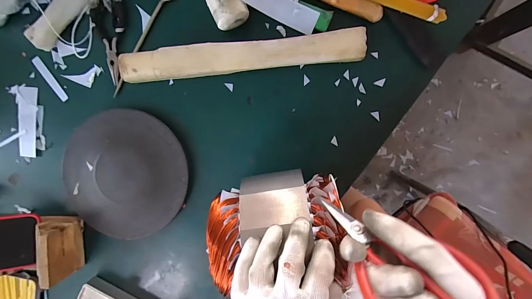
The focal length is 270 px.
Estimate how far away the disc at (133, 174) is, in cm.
41.1
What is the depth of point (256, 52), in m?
0.352
